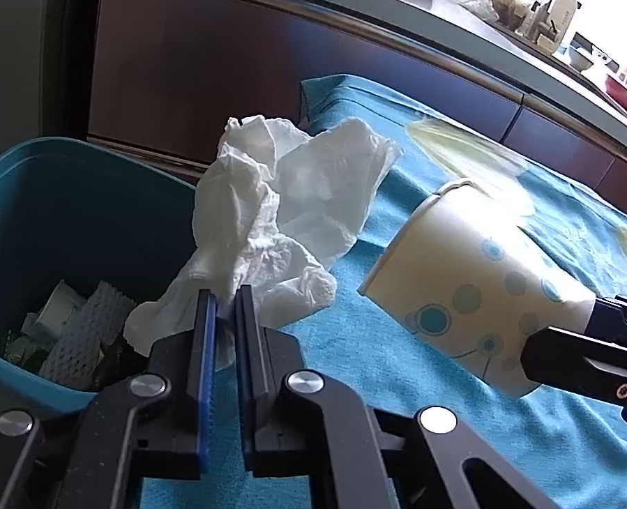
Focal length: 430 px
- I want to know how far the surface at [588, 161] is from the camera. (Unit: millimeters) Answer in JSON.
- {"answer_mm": 771}
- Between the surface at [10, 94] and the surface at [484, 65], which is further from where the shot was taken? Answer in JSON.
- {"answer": "surface at [484, 65]"}
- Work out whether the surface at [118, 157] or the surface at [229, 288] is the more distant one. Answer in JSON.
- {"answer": "surface at [118, 157]"}
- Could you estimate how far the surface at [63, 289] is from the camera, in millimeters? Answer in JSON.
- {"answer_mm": 349}
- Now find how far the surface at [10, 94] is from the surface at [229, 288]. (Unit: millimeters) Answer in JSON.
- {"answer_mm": 587}
